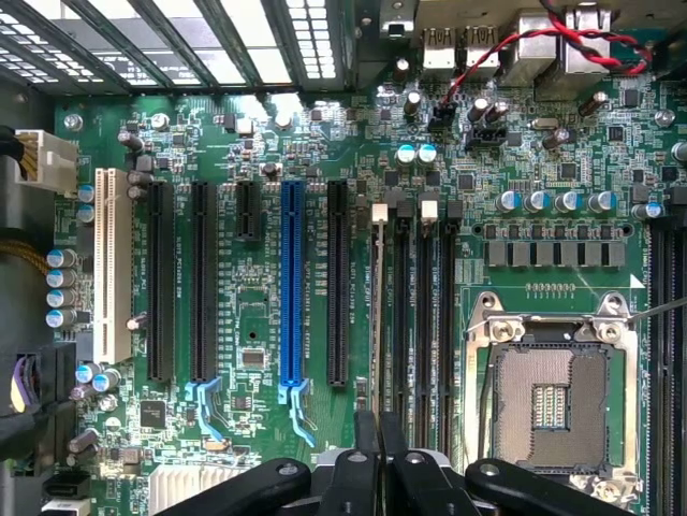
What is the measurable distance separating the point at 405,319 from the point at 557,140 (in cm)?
10.2

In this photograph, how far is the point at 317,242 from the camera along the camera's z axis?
0.195m

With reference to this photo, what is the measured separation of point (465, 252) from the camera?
19.2 centimetres

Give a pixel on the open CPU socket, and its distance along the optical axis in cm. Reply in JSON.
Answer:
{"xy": [550, 402], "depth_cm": 18.9}

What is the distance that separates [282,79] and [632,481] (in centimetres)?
23.6

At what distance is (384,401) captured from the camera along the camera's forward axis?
0.192 meters

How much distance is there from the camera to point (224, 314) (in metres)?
0.197

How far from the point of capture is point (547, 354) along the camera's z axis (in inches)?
7.42

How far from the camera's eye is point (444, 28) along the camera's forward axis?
17.4 centimetres

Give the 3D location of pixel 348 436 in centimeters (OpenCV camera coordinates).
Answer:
(0.3, 8.0, 19.4)

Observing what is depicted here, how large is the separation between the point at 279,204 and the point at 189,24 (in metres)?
0.080

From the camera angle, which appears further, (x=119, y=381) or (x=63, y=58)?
(x=119, y=381)

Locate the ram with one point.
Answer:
[378, 312]

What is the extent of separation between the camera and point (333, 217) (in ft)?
0.616

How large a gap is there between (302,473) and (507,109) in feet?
0.532

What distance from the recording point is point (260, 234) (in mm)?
194

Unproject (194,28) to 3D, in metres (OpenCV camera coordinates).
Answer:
(-0.051, -0.082, 0.146)

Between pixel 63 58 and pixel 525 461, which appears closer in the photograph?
pixel 63 58
